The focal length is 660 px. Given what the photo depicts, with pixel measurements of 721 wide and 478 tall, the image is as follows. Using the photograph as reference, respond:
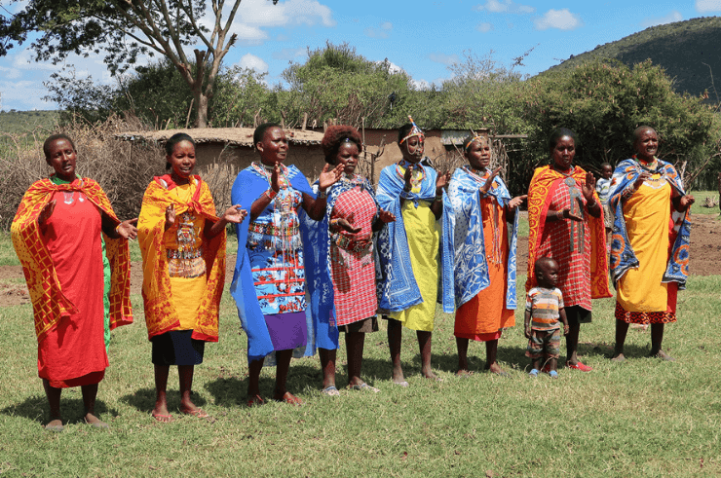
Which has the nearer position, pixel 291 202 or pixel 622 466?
pixel 622 466

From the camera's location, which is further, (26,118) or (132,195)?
(26,118)

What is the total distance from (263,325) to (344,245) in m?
1.00

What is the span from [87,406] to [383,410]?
222cm

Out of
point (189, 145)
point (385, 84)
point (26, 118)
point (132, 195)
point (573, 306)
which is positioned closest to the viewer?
point (189, 145)

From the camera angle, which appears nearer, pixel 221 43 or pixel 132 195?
pixel 132 195

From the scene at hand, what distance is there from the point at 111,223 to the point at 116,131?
14.4 metres

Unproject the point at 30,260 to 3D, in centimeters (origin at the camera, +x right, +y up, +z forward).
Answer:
(-232, -15, 463)

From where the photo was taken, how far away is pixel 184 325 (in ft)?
15.9

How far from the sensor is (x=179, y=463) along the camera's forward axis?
13.7 ft

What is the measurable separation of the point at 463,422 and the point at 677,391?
6.56 ft

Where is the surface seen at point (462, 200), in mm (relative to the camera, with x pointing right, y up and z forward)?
(937, 358, 6055)

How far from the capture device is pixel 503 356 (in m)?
6.85

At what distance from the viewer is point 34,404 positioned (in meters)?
5.34

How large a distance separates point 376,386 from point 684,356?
3.19 meters

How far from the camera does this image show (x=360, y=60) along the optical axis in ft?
160

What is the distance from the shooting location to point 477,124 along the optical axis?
31.0 metres

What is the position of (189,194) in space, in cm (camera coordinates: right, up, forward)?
(-129, 34, 495)

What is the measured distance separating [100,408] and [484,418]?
3.01m

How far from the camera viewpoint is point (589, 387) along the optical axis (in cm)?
561

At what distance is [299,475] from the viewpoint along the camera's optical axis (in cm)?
402

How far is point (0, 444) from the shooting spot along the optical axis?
4.47m

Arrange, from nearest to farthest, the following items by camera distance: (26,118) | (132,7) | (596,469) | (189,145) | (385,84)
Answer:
(596,469) → (189,145) → (132,7) → (385,84) → (26,118)
